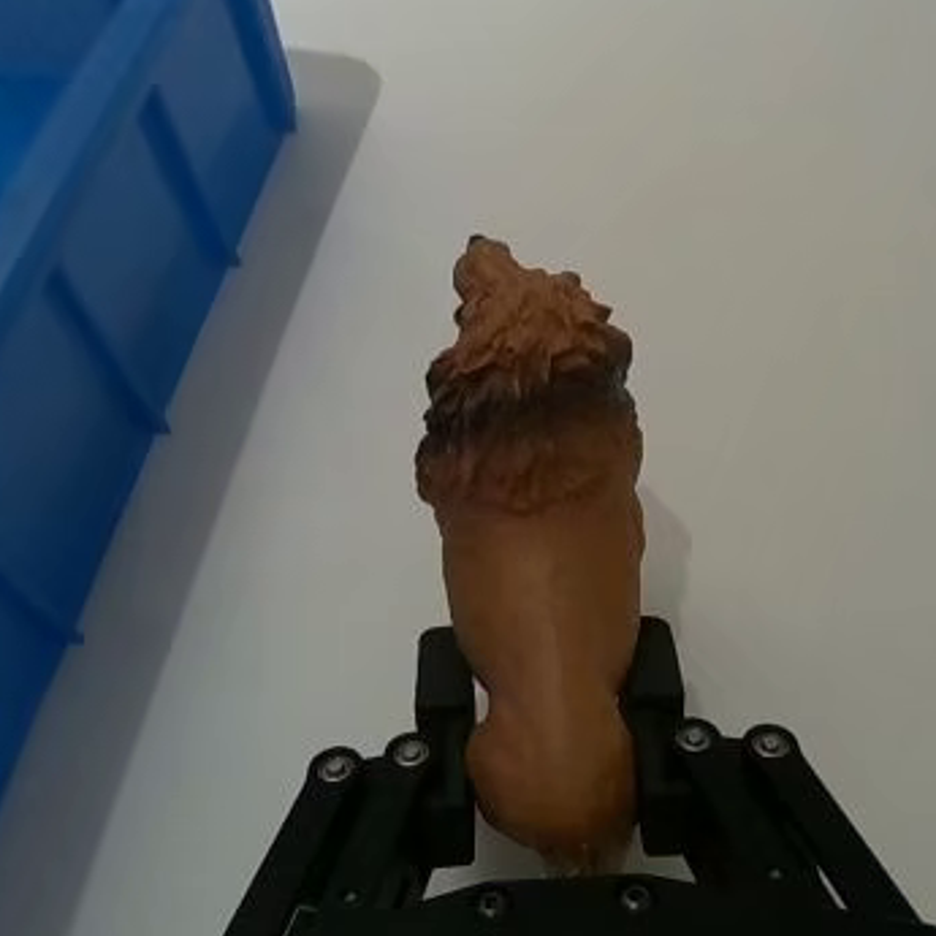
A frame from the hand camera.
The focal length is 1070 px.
I'm wondering how far the brown lion at pixel (533, 524) is from the blue box at pixel (61, 362). (Unit: centimeters)
Answer: 8.8
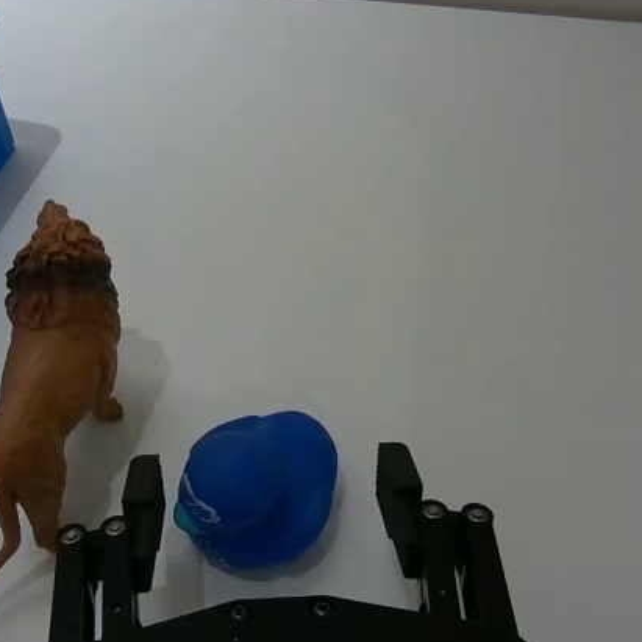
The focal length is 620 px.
I'm wondering how far the small blue cap at pixel (258, 488) is from the lion doll at pixel (53, 386). (Unit: centimeters)
Answer: 6.5
